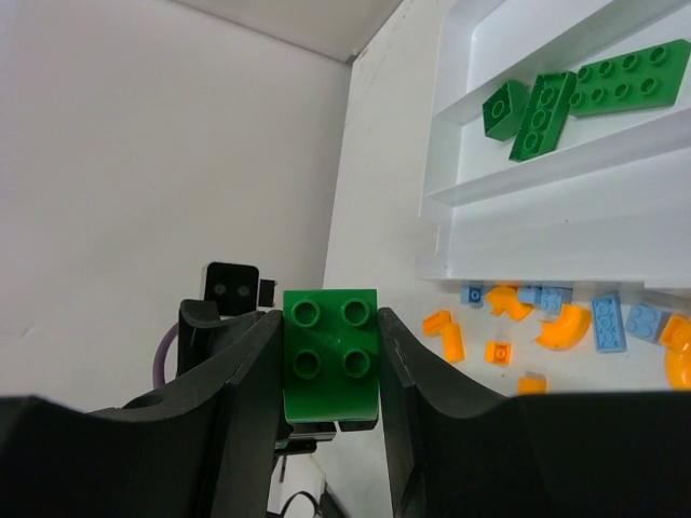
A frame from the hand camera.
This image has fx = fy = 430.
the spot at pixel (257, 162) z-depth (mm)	799
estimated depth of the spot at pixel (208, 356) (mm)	245
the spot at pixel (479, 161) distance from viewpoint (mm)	379
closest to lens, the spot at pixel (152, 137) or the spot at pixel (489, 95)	spot at pixel (489, 95)
